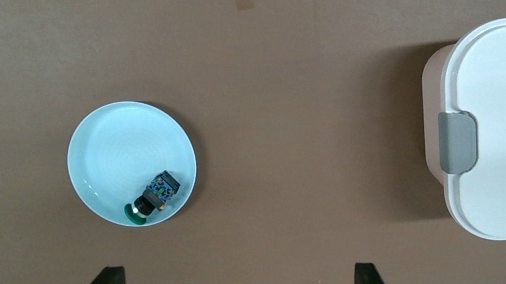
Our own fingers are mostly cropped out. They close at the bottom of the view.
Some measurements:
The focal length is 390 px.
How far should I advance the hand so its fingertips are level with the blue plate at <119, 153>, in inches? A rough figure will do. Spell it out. sixteen inches
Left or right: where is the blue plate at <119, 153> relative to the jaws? left
